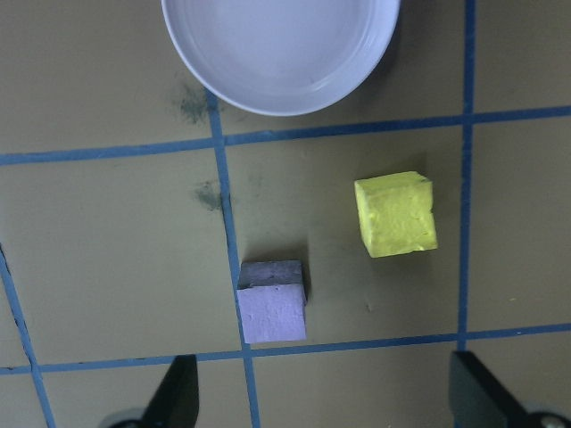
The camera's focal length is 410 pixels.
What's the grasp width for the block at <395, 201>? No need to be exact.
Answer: about 7 centimeters
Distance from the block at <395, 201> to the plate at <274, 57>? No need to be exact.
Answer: about 17 centimeters
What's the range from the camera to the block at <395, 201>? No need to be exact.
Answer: about 36 centimeters
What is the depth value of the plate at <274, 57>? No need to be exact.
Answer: about 38 centimeters
